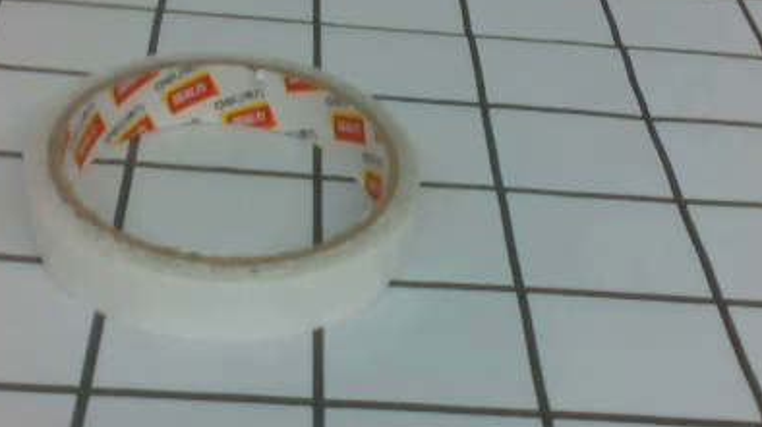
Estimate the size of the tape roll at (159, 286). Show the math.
Actual span ~ 8.9 cm
Opposite edges: (29, 197), (416, 197)
Span in pixels = 416 - 29 = 387 px
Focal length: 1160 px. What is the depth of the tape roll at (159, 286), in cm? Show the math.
Distance = focal length * actual span / span in pixels = 1160 * 8.9 / 387 = 26.7 cm
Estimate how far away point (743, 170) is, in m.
0.33
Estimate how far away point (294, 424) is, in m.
0.24
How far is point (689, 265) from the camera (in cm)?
29.3
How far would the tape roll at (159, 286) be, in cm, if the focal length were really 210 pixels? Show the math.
Distance = focal length * actual span / span in pixels = 210 * 8.9 / 387 = 4.8 cm
